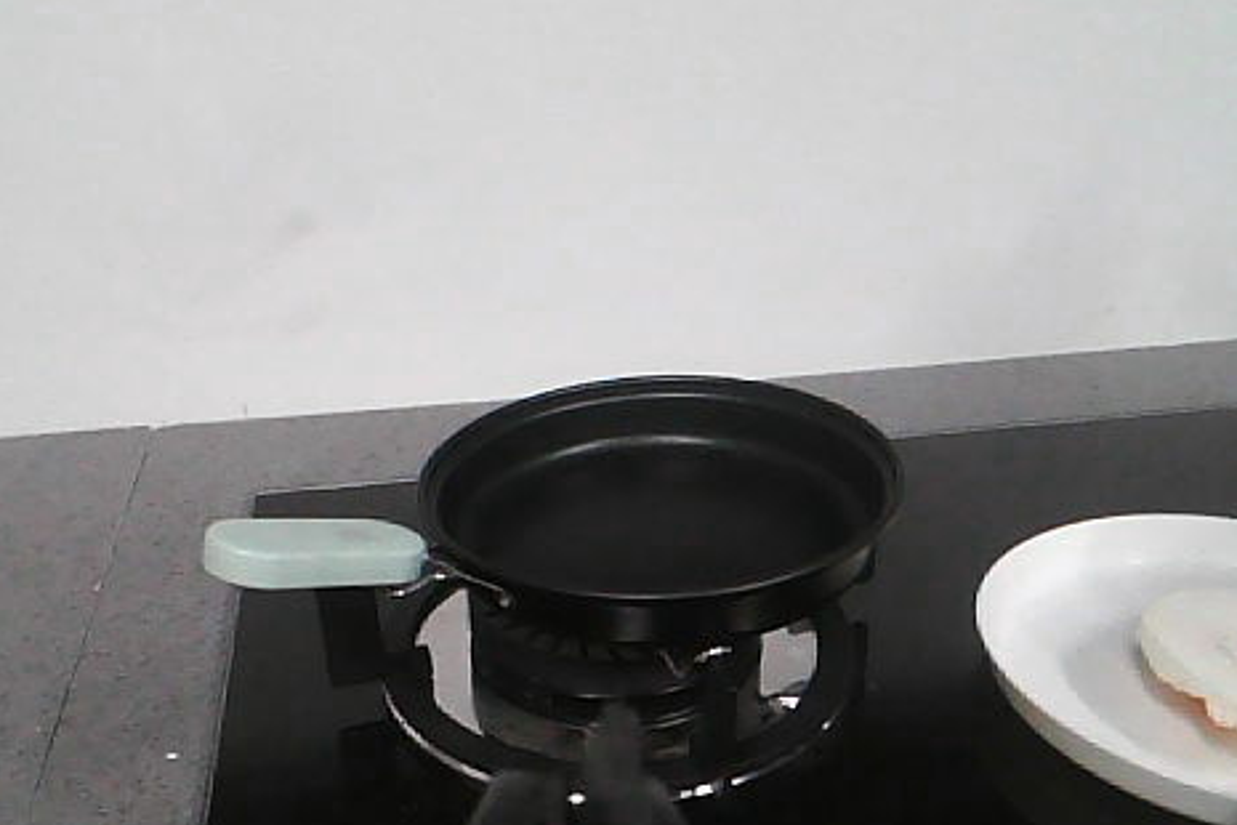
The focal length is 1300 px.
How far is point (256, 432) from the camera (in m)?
0.704
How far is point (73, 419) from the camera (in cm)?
70.3
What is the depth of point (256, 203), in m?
0.658
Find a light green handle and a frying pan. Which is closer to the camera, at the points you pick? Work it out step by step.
Light green handle: at (248, 552), depth ≈ 35.4 cm
Frying pan: at (631, 509), depth ≈ 49.4 cm
Comparison: 35.4 < 49.4
Closer to the camera: light green handle
